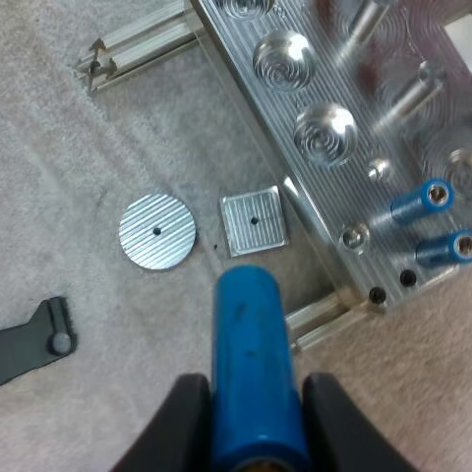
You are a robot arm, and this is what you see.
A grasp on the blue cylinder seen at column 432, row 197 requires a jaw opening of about 1.6 cm.
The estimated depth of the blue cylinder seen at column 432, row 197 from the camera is 33.3 cm.
